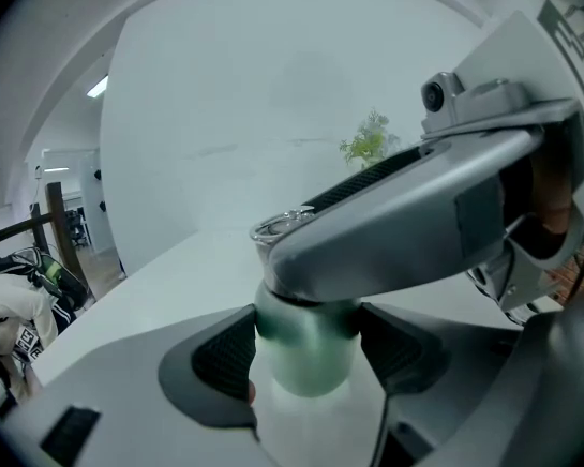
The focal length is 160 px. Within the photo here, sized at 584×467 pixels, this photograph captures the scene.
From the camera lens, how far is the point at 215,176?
530 mm

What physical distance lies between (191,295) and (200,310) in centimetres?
5.0

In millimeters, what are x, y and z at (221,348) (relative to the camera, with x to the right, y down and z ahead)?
(-38, 60, 72)

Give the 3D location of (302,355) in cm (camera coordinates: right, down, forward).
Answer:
(0.6, 8.0, 9.2)

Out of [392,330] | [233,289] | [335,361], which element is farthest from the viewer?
[233,289]

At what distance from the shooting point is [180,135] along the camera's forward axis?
48.3 cm

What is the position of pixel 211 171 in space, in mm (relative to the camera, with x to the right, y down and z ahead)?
(-288, -216, 526)

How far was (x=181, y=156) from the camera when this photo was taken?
509 mm

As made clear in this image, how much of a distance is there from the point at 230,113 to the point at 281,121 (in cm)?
18.0

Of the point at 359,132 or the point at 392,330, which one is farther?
the point at 359,132

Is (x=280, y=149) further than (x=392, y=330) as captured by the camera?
Yes

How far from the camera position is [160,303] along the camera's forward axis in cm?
22.1

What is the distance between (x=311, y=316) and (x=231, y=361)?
55 millimetres

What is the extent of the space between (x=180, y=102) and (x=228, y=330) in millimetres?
759

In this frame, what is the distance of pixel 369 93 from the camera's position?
1.387 ft

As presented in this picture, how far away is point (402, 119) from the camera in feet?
1.46

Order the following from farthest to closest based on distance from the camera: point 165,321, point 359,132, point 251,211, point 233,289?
point 251,211, point 359,132, point 233,289, point 165,321

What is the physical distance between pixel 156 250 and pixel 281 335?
81.7cm

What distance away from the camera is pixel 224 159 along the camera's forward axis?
0.51m

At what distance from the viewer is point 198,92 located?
0.43m

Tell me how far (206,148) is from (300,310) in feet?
2.04

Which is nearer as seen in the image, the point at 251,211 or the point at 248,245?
the point at 248,245

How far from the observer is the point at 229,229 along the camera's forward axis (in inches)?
22.47
